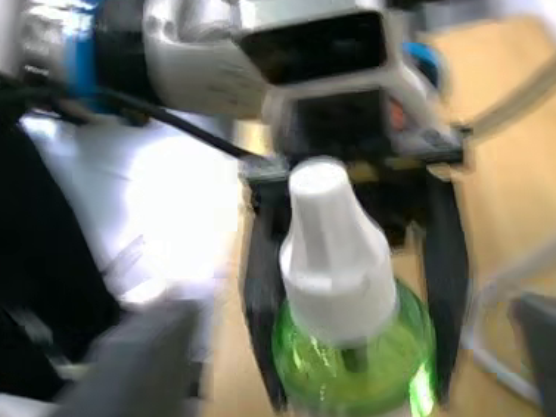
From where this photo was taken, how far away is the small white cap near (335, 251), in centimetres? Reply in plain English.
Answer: The small white cap near (335, 251) appears at a camera distance of 11.1 centimetres.
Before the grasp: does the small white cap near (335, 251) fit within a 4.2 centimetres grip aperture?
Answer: yes
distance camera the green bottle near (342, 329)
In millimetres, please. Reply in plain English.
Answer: The green bottle near (342, 329) appears at a camera distance of 124 millimetres.
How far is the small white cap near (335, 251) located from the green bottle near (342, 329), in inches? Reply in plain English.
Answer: The small white cap near (335, 251) and the green bottle near (342, 329) are 0.8 inches apart.
